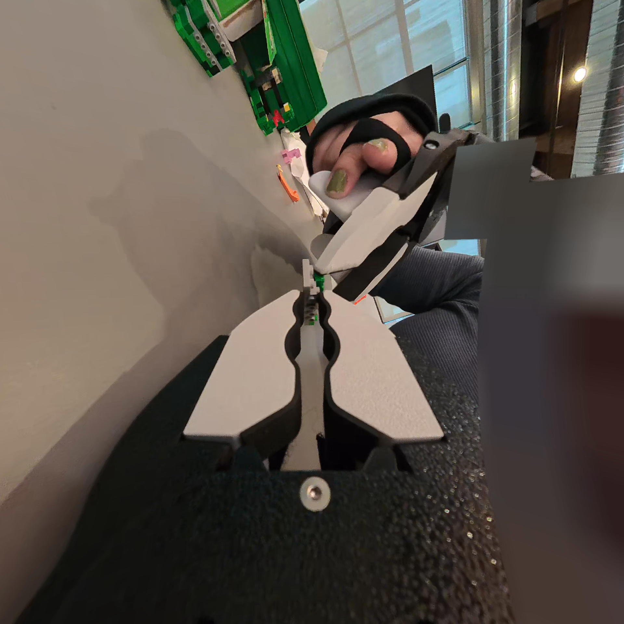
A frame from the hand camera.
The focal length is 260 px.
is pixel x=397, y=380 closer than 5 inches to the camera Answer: Yes.
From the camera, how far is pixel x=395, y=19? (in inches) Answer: 122.0
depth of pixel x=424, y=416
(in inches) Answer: 2.7
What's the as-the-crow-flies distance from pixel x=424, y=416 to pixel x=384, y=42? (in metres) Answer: 4.658
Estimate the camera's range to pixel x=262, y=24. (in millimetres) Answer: 486
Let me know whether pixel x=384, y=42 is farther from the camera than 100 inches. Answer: Yes.
